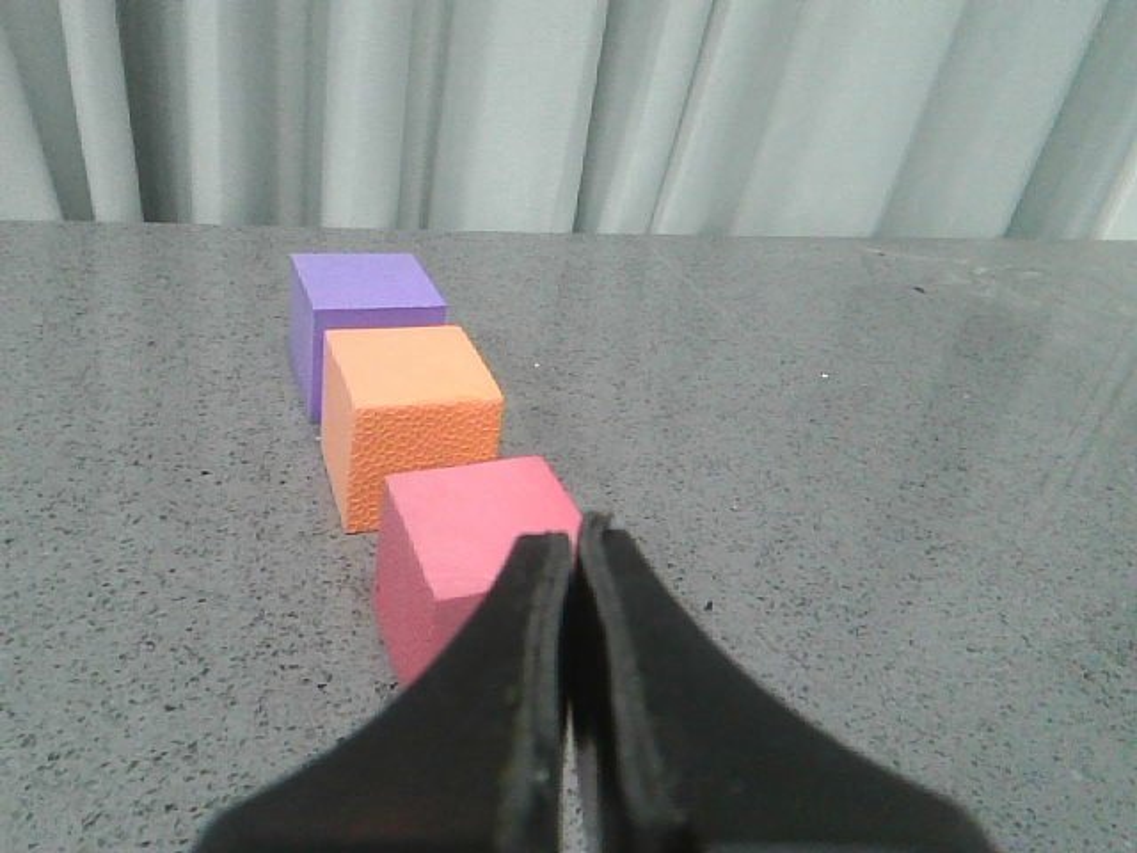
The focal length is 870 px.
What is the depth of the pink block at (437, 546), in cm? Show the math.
True size ≈ 7.5 cm
Opposite edges: (375, 599), (541, 459)
Size in the image = √((541 - 375)² + (599 - 459)²) = 217 px
Distance from the camera = focal length × true size / size in the image = 870 × 7.5 / 217 = 30.1 cm
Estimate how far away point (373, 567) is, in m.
0.335
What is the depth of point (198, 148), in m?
0.573
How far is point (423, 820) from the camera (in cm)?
5.8
